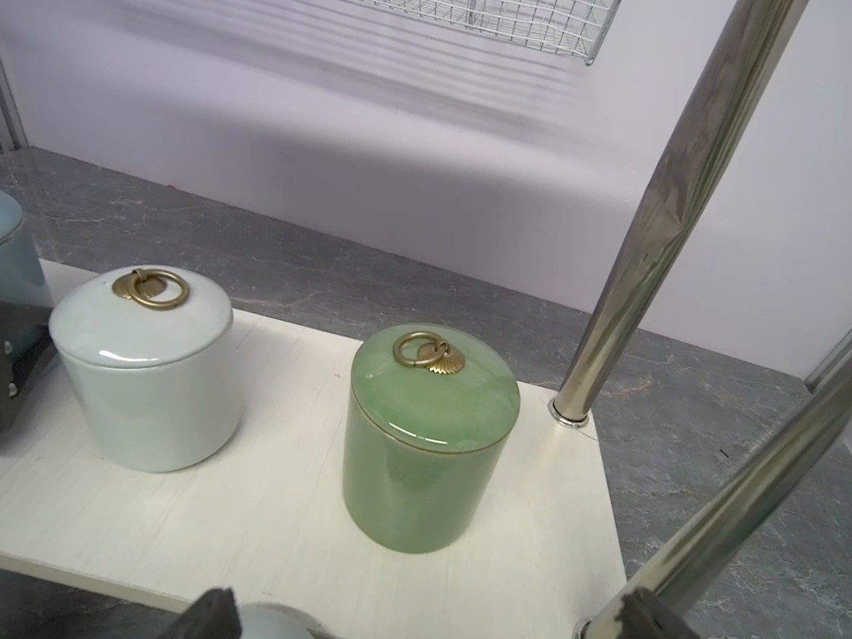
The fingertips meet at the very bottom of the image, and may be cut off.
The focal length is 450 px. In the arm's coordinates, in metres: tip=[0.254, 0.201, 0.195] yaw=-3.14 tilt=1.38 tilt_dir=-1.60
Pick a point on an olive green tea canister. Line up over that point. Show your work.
Olive green tea canister: at (434, 402)
Where the gripper would land: below the image
Gap right in the image ≈ 0.008 m
Gap up in the image ≈ 0.098 m
Image right, in the arm's axes = (cos(yaw), sin(yaw)) = (cos(-3.14), sin(-3.14)) = (-1.000, -0.002)
Image up, in the arm's axes = (-sin(yaw), cos(yaw)) = (0.002, -1.000)
Move = gap right × image right + gap up × image up = 0.008 × (-1.000, -0.002) + 0.098 × (0.002, -1.000) = (-0.008, -0.098) m
Target = tip + move = (0.254, 0.201) + (-0.008, -0.098) = (0.246, 0.103) m
Distance to move = √((-0.008)² + (-0.098)²) = 0.098 m
Already lined up (within 0.02 m)? 0.098 ≥ 0.02, so no
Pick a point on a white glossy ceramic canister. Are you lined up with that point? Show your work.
White glossy ceramic canister: at (138, 327)
Where the gripper would land: below the image
Gap right in the image ≈ -0.125 m
Gap up in the image ≈ 0.121 m
Image right, in the arm's axes = (cos(yaw), sin(yaw)) = (cos(-3.14), sin(-3.14)) = (-1.000, -0.002)
Image up, in the arm's axes = (-sin(yaw), cos(yaw)) = (0.002, -1.000)
Move = gap right × image right + gap up × image up = -0.125 × (-1.000, -0.002) + 0.121 × (0.002, -1.000) = (0.125, -0.121) m
Target = tip + move = (0.254, 0.201) + (0.125, -0.121) = (0.379, 0.080) m
Distance to move = √(0.125² + (-0.121)²) = 0.174 m
Lined up (within 0.02 m)? 0.174 ≥ 0.02, so no
